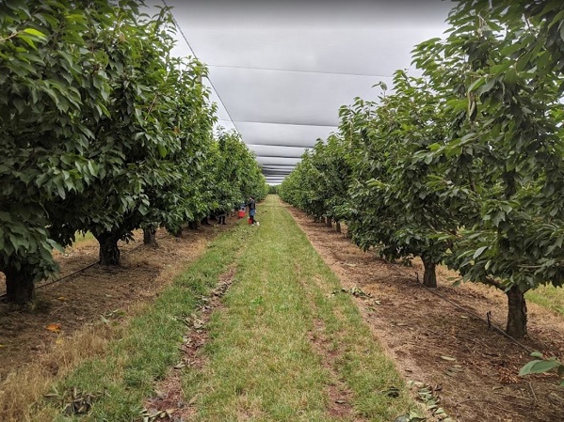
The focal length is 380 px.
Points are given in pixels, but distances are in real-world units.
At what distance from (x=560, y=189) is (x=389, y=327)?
9.84 ft

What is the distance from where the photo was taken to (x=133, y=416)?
276cm

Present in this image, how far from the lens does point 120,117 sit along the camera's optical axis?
4.29 m

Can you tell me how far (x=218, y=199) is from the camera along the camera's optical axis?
49.5 feet

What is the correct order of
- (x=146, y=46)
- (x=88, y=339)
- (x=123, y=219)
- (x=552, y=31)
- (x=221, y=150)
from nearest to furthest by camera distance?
(x=552, y=31), (x=88, y=339), (x=146, y=46), (x=123, y=219), (x=221, y=150)

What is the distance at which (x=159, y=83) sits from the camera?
498 centimetres

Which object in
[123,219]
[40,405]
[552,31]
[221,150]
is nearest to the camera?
[552,31]

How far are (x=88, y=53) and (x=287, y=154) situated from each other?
96.2 feet

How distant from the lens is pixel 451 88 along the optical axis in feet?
13.2

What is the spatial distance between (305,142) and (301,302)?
65.0 ft

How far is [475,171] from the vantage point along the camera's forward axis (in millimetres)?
4391

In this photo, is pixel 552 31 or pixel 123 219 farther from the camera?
pixel 123 219

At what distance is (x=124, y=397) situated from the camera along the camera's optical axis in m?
2.96

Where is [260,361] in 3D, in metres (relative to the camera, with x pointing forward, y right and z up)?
(3.69, -0.21, -1.46)

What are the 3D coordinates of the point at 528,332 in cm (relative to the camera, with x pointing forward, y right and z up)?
(509, 326, -161)

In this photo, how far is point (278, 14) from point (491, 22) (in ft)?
5.81

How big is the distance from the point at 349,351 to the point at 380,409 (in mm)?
1153

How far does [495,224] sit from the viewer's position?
106 inches

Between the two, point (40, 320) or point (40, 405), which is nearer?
point (40, 405)

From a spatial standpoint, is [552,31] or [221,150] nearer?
[552,31]

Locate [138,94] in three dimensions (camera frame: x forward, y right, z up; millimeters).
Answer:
(3916, -1485, 1209)

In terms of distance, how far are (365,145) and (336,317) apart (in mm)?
3957

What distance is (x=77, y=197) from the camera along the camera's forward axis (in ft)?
13.6
